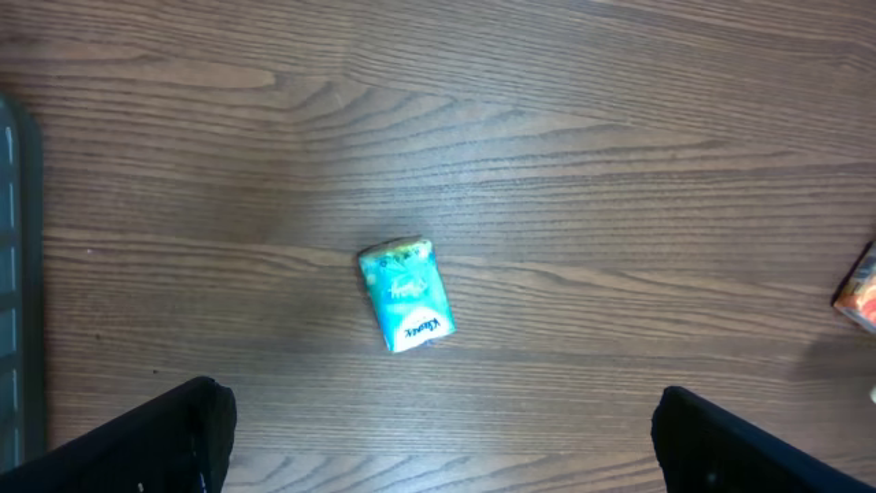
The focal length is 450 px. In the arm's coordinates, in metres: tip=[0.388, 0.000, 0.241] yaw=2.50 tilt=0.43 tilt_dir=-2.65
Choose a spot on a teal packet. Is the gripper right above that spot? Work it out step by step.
Teal packet: pixel (397, 264)
Spot straight below the gripper: (379, 273)
Error right in the picture ≈ 0.012 m
Error up in the picture ≈ 0.005 m
Picture right, in the arm's axes = (cos(yaw), sin(yaw)) = (cos(2.50), sin(2.50)) = (-0.801, 0.598)
Picture up, in the arm's axes = (-sin(yaw), cos(yaw)) = (-0.598, -0.801)
Move = error right × picture right + error up × picture up = 0.012 × (-0.801, 0.598) + 0.005 × (-0.598, -0.801) = (-0.013, 0.003) m
Goal = tip + move = (0.388, 0.000) + (-0.013, 0.003) = (0.375, 0.003) m
Distance to move = √((-0.013)² + 0.003²) = 0.013 m
Lined up (within 0.02 m)? 0.013 < 0.02, so yes
